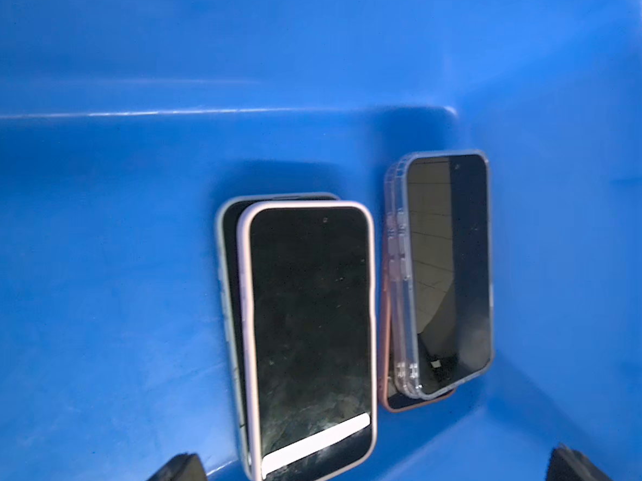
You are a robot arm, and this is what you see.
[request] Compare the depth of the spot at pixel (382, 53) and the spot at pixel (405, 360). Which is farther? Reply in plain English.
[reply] My answer is the spot at pixel (405, 360).
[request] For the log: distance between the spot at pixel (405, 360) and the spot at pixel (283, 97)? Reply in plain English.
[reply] Estimated: 16.5 cm.
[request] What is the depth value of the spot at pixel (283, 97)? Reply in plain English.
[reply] 20.3 cm.
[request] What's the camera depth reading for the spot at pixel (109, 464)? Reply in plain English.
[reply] About 18.2 cm.
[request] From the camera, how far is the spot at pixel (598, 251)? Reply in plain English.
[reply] About 20.9 cm.
